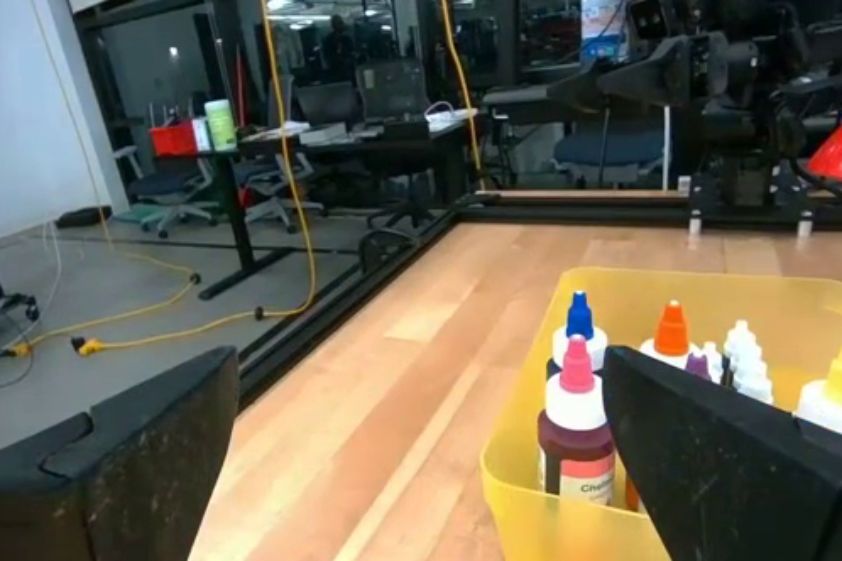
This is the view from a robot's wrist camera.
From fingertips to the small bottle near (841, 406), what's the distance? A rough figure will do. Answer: 20 cm
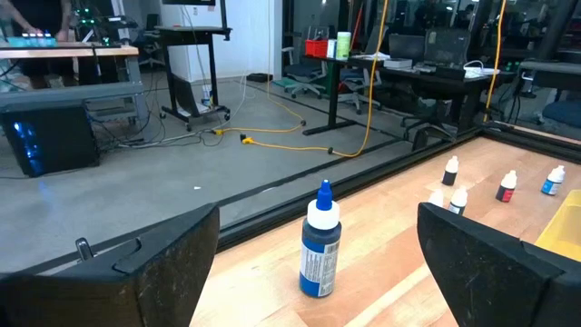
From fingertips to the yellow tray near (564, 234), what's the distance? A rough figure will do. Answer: 34 cm
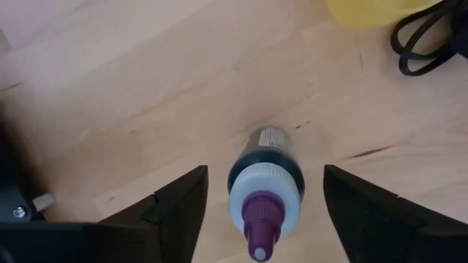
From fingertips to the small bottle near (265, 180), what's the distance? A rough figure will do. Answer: 2 cm
